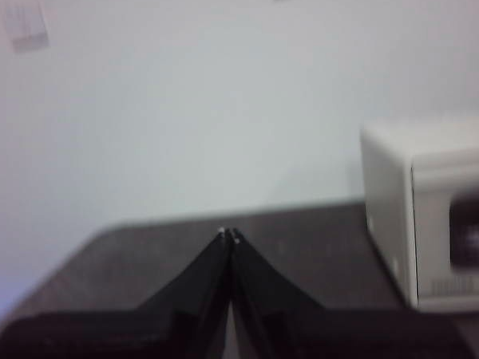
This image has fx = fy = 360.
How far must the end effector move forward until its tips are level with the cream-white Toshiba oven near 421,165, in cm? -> Roughly 22.7 cm
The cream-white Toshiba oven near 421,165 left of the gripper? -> No
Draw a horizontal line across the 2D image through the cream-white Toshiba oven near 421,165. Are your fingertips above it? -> No
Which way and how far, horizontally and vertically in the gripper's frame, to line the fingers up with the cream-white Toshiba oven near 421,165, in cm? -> 18.5 cm right, then 5.0 cm down
